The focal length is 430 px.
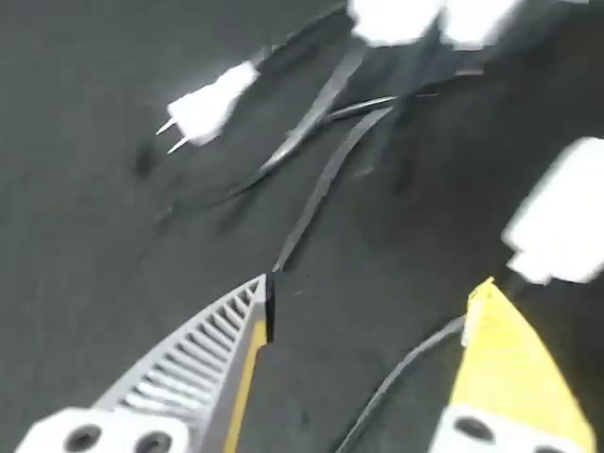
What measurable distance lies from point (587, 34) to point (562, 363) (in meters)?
0.151

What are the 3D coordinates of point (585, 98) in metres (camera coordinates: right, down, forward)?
(0.128, -0.059, 0.192)

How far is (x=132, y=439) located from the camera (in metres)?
0.071

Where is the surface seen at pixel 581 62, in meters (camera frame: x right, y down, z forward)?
(0.128, -0.076, 0.195)

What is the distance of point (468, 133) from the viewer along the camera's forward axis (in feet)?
0.683

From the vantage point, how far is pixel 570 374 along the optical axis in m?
0.184

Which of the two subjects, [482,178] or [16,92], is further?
[16,92]

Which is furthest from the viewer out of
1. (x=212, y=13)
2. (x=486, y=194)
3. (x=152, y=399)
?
(x=212, y=13)

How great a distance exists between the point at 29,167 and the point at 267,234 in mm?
204

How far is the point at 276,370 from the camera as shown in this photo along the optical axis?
0.230m

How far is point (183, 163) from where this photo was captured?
10.54 inches

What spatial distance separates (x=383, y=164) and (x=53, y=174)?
238mm

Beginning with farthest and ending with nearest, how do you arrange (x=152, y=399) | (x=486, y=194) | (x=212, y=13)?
1. (x=212, y=13)
2. (x=486, y=194)
3. (x=152, y=399)

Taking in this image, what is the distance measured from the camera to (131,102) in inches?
11.31

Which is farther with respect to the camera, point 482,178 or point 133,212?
point 133,212

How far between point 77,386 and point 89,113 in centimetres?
18.5

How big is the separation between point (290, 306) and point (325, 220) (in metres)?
0.050

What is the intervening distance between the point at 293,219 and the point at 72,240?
6.54 inches

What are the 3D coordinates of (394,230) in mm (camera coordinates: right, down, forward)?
(47, 1, 216)

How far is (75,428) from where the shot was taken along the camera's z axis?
73mm

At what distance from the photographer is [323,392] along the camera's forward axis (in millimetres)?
223

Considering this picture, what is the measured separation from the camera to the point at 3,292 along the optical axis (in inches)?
12.27
